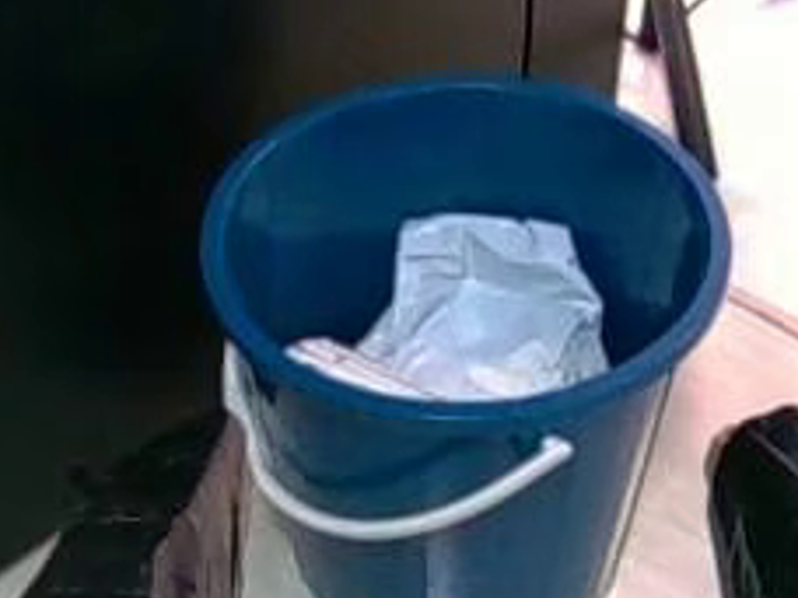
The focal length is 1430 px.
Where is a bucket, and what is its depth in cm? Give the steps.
Position in the image: (456, 526)
Opposite edges: (202, 260), (648, 436)
Size in the image = √((648 - 202)² + (436 - 260)²) = 479 px
Real size ≈ 25.3 cm
Depth = focal length × real size / size in the image = 1430 × 25.3 / 479 = 75.5 cm
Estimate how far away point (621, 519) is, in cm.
83.9
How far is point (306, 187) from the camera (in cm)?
87.5
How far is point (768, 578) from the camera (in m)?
0.090
